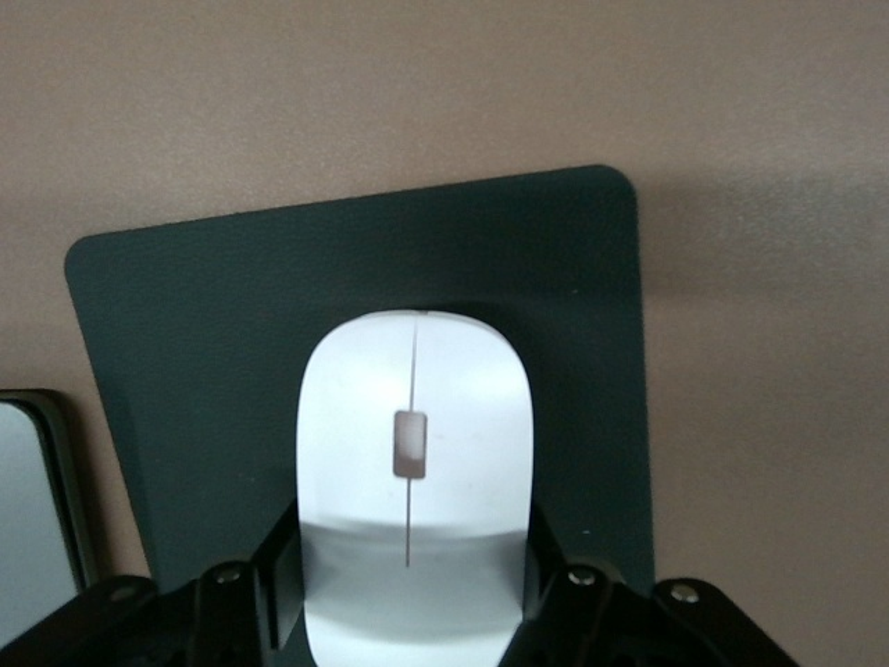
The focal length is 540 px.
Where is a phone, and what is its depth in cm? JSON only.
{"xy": [47, 559], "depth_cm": 16.3}
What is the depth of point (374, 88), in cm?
13.9
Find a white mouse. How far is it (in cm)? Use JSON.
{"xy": [414, 424], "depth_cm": 13.0}
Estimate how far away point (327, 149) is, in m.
0.143
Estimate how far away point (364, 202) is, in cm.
14.5
